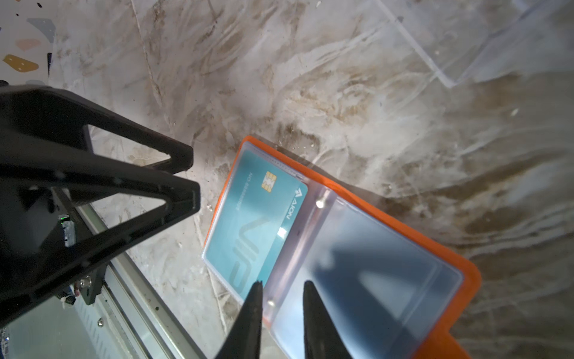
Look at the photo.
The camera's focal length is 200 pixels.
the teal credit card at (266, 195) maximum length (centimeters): 8.5
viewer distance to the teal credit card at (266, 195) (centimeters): 12.9
